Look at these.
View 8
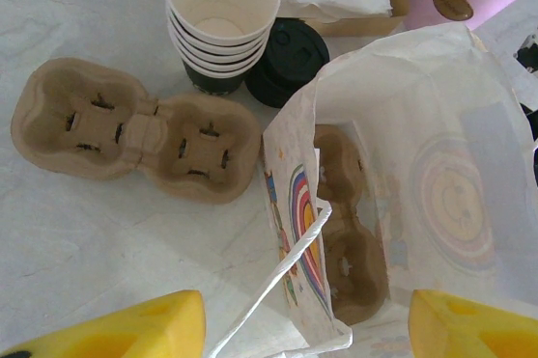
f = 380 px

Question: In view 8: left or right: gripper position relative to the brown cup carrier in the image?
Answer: Right.

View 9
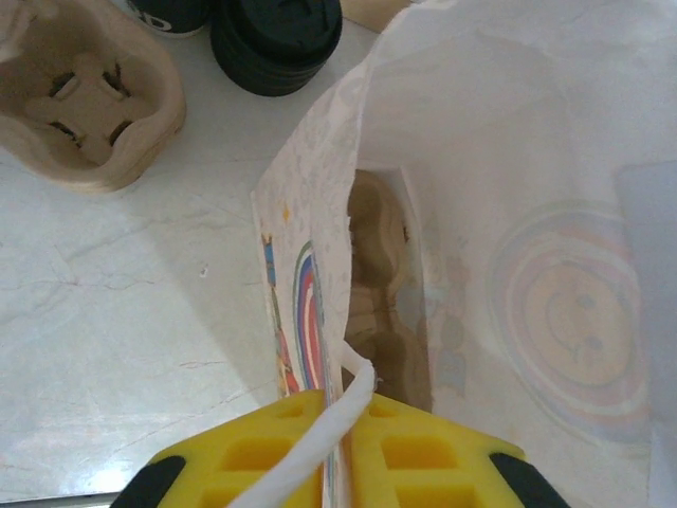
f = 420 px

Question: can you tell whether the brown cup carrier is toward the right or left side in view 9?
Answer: Left.

